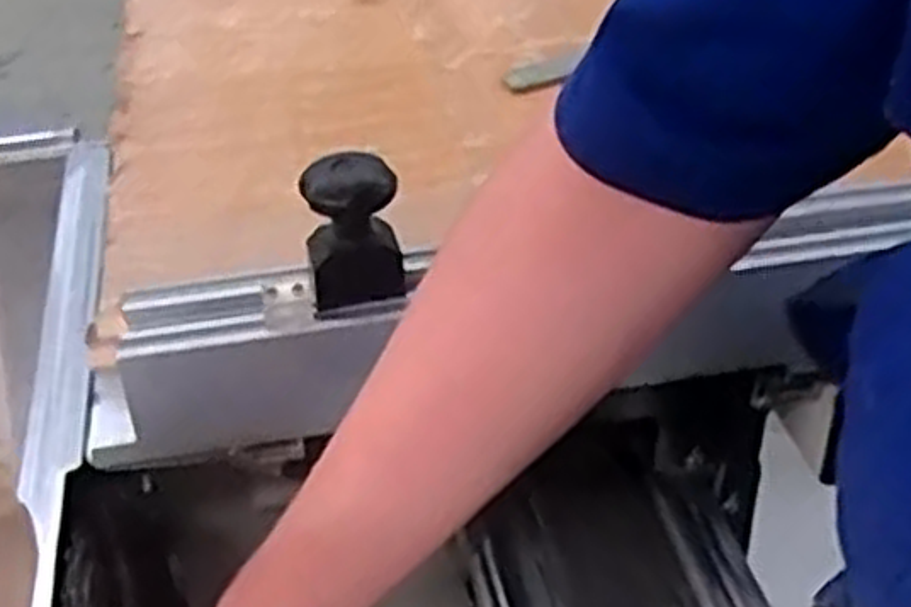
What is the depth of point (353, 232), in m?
0.561
